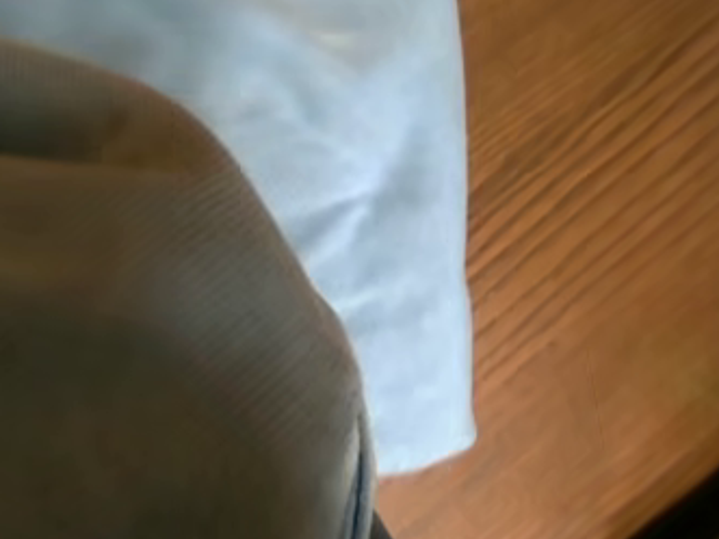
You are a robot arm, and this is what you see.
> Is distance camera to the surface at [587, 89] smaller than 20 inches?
yep
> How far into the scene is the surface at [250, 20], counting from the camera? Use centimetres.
16.1 centimetres
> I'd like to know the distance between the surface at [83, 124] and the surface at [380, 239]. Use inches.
3.1 inches
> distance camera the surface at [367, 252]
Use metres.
0.189 metres
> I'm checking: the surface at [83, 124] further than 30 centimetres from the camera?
nope
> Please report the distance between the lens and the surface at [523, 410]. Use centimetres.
28.0 centimetres
